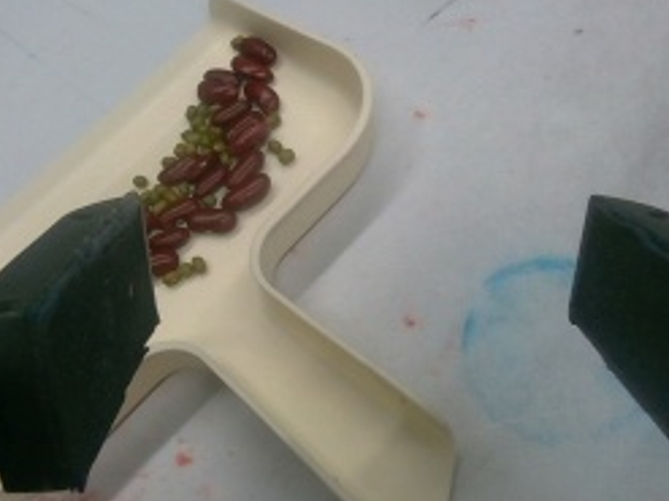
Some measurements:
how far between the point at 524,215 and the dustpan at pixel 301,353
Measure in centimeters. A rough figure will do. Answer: 7
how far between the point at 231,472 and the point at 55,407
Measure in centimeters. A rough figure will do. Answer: 8
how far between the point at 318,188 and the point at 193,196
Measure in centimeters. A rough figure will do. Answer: 4
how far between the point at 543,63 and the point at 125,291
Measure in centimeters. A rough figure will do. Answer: 15
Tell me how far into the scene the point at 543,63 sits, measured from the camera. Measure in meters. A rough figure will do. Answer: 0.19
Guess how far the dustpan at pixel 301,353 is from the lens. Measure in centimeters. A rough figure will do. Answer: 16
